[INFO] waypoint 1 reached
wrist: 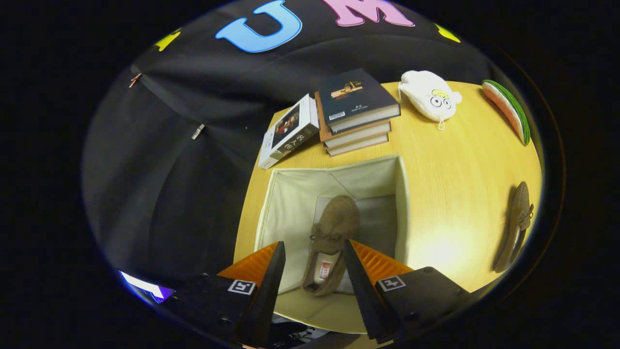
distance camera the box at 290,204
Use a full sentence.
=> The distance from the camera to the box at 290,204 comes out to 10.8 inches.
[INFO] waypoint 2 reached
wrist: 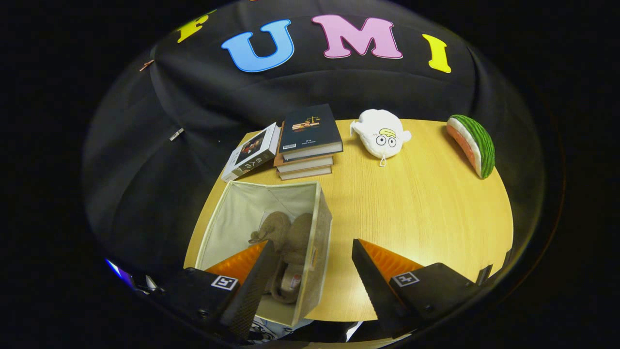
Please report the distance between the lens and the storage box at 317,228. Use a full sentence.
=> The storage box at 317,228 is at a depth of 8.5 inches.
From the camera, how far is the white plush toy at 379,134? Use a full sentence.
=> The camera sees the white plush toy at 379,134 at a depth of 16.1 inches.
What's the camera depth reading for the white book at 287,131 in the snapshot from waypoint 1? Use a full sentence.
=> The estimated depth of the white book at 287,131 in the snapshot from waypoint 1 from the camera is 16.6 inches.
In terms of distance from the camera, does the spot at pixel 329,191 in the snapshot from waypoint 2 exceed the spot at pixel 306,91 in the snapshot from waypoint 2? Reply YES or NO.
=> NO
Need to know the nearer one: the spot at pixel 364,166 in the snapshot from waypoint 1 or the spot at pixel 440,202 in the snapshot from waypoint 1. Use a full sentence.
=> Between the spot at pixel 440,202 in the snapshot from waypoint 1 and the spot at pixel 364,166 in the snapshot from waypoint 1, the nearer to the camera turns out to be the spot at pixel 364,166 in the snapshot from waypoint 1.
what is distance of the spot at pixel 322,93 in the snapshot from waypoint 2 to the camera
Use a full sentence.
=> Seen from the camera, the spot at pixel 322,93 in the snapshot from waypoint 2 lies at a depth of 23.7 inches.
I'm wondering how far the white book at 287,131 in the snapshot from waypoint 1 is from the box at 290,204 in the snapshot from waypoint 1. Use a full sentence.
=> distance from the box at 290,204 in the snapshot from waypoint 1 to the white book at 287,131 in the snapshot from waypoint 1 is roughly 10.0 inches
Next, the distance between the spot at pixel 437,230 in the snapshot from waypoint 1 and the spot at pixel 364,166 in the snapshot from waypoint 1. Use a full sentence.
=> The spot at pixel 437,230 in the snapshot from waypoint 1 and the spot at pixel 364,166 in the snapshot from waypoint 1 are 8.7 inches apart.
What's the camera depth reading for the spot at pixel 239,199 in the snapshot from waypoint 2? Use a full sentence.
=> The camera is separated from the spot at pixel 239,199 in the snapshot from waypoint 2 by 12.6 inches.
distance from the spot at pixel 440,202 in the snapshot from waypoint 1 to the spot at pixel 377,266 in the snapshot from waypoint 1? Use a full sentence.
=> The actual distance between the spot at pixel 440,202 in the snapshot from waypoint 1 and the spot at pixel 377,266 in the snapshot from waypoint 1 is close to 10.2 inches.
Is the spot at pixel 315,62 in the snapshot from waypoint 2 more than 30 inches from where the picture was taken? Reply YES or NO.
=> NO
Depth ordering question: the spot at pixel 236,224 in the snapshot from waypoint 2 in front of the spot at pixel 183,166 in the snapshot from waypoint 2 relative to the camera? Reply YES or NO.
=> YES
